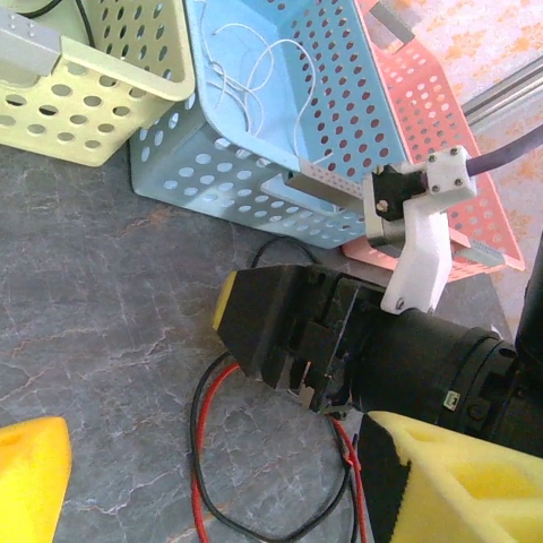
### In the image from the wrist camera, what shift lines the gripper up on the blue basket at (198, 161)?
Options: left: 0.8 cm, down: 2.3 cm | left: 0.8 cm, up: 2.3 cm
left: 0.8 cm, up: 2.3 cm

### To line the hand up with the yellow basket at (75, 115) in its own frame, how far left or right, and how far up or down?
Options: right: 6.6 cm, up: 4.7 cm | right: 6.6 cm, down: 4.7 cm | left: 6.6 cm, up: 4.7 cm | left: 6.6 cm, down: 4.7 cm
left: 6.6 cm, up: 4.7 cm

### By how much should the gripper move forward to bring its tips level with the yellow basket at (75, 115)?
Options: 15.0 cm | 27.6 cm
15.0 cm

